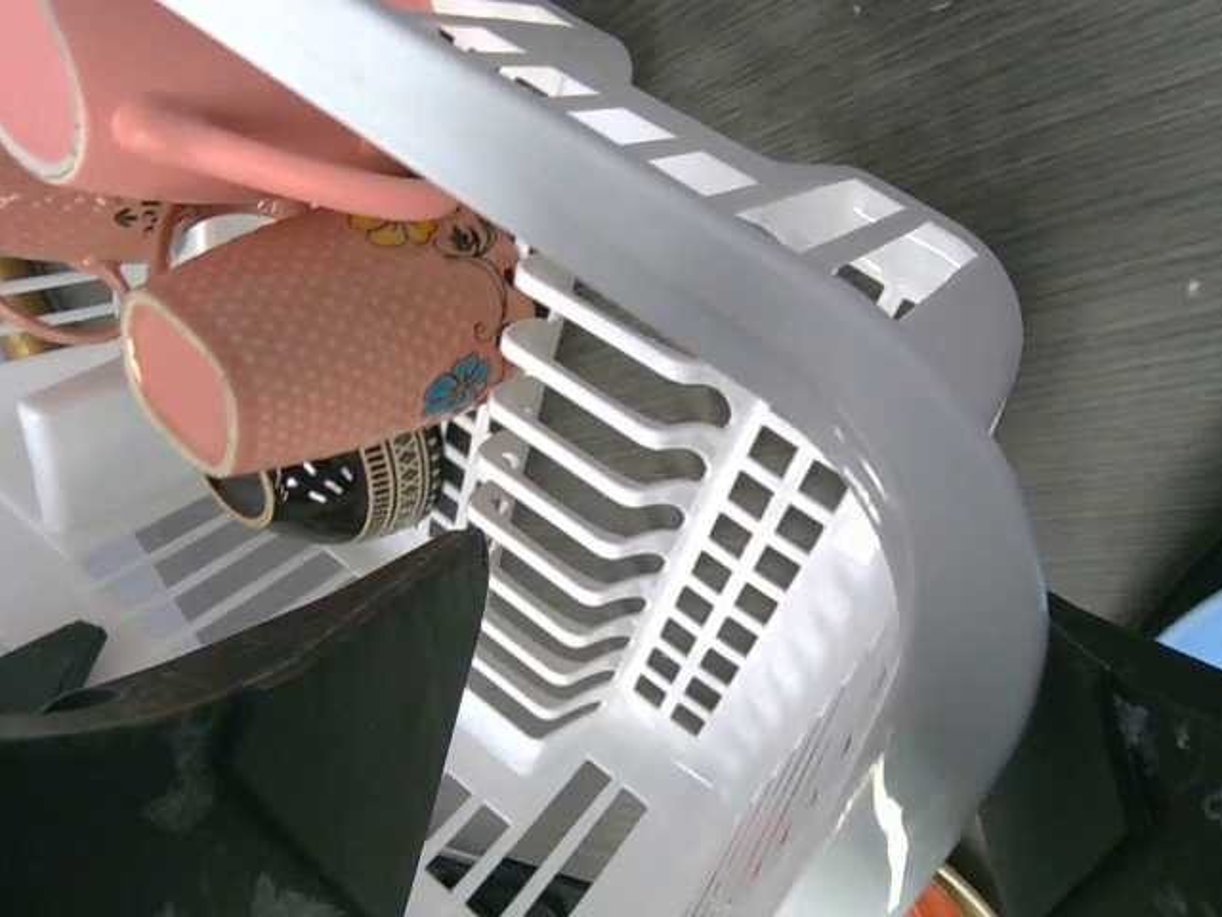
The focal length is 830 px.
**Question:** Should the camera pan left to bring the pink mug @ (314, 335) to the centre of the shot?
**Answer:** Yes

**Question:** If the camera rolled a full turn around its lens axis, which side of the image would the pink mug be on, right or left?
**Answer:** Left

